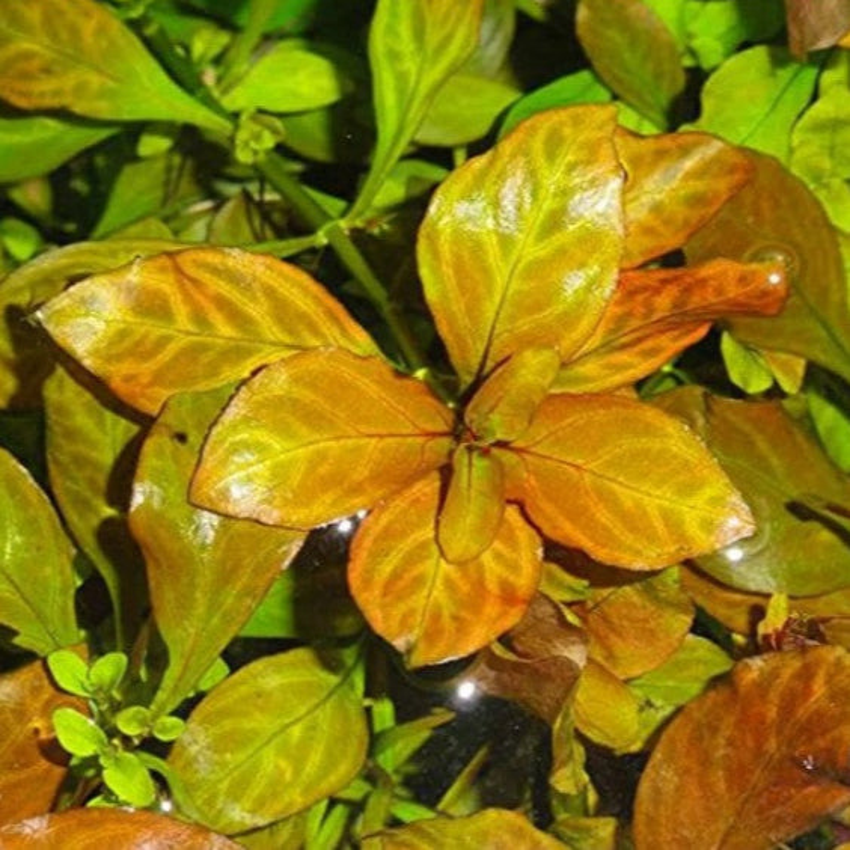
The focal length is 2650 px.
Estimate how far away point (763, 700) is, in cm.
23.6
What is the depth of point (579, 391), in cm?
24.5
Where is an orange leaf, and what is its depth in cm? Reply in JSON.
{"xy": [195, 323], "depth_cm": 23.4}
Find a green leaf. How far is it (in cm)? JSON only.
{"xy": [196, 550], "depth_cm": 23.7}
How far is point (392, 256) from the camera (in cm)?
27.6
